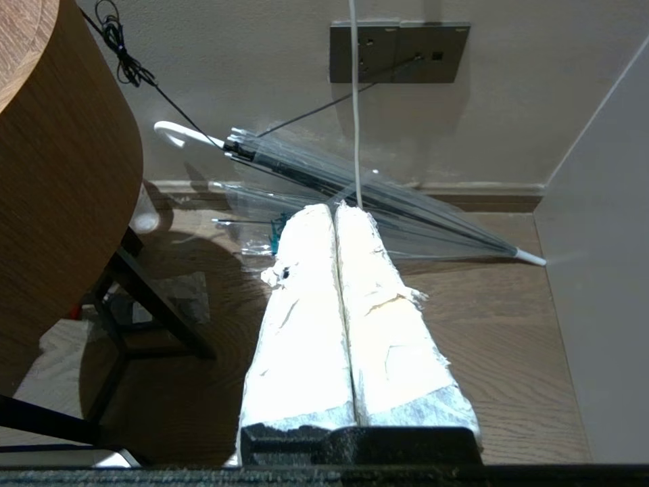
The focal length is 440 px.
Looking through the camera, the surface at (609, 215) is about 63.2 cm away.
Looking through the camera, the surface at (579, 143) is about 70.9 cm away.
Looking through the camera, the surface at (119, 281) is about 44.0 cm away.
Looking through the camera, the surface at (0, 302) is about 26.9 cm away.
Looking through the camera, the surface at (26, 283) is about 27.9 cm away.
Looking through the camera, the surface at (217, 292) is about 83.7 cm away.
